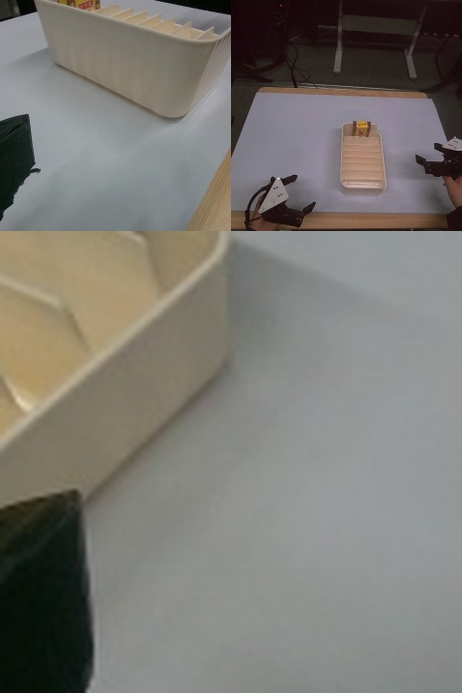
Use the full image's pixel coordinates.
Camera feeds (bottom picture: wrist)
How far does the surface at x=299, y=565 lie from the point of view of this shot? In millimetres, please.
about 236 mm
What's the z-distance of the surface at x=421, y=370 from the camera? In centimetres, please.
about 27.9 cm
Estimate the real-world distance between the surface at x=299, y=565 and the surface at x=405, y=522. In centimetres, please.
about 3.3 cm
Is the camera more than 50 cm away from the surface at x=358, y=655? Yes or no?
no
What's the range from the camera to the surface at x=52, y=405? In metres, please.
about 0.211 m
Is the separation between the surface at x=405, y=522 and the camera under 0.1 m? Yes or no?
no
